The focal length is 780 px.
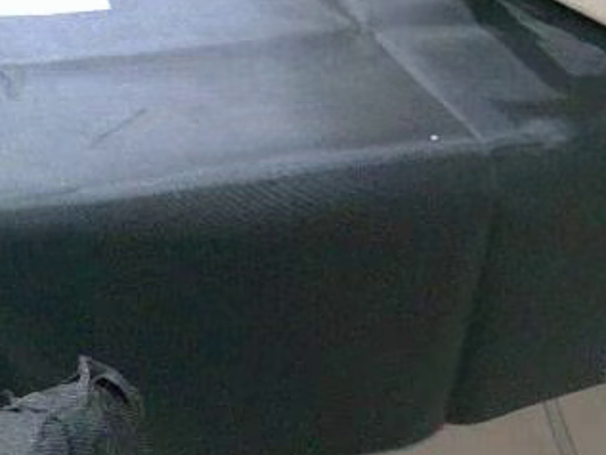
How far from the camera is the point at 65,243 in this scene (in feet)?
0.815

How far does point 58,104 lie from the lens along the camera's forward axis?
0.954 feet

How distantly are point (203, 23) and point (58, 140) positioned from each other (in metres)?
0.108

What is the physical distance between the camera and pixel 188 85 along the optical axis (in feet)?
1.023

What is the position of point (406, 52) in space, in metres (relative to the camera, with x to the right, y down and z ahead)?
(0.046, -0.078, 0.354)

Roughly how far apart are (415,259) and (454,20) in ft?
0.482

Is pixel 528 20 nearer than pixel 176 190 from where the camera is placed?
No

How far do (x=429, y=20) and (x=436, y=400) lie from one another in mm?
182

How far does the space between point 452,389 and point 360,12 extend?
184 millimetres

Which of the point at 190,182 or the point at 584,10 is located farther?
the point at 584,10

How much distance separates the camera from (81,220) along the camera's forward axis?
0.816 feet

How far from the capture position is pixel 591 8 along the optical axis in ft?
1.213

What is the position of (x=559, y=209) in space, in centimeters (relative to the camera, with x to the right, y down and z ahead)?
(10.4, -0.7, 31.0)

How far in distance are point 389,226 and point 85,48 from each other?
0.484ft

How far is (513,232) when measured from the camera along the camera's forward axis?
307mm

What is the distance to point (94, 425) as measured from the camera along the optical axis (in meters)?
0.087

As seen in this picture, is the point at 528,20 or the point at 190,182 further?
the point at 528,20

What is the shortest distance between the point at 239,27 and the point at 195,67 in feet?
0.141

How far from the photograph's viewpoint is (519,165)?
0.299 meters

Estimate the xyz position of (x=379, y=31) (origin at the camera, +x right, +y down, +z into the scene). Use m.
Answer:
(0.035, -0.090, 0.367)

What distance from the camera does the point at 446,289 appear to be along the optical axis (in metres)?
0.306
